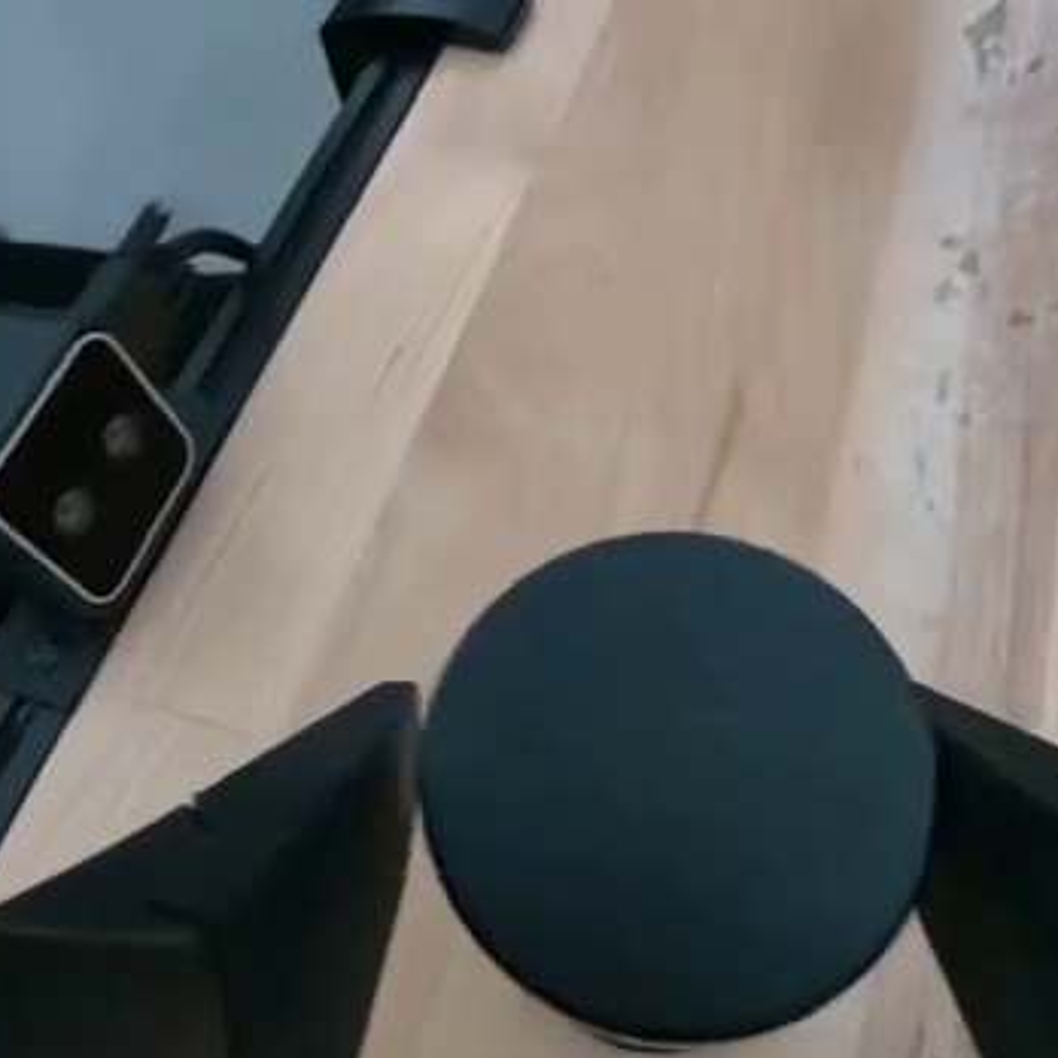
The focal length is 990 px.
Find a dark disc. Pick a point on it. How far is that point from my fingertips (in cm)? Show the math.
Where the fingertips would meet: at (647, 719), depth ≈ 10.9 cm
Dark disc: at (676, 770), depth ≈ 8.2 cm
Forward = object depth - fingertip depth = 8.2 - 10.9 = -2.7 cm
Right of the fingertips ≈ 0.0 cm
Down from the fingertips ≈ 0.0 cm
Distance = sqrt(forward^2 + right^2 + down^2) = sqrt((-2.7)^2 + 0.0^2 + 0.0^2) = 2.7 cm
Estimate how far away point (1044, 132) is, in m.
0.248
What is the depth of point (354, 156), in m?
0.267
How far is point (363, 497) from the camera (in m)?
0.215
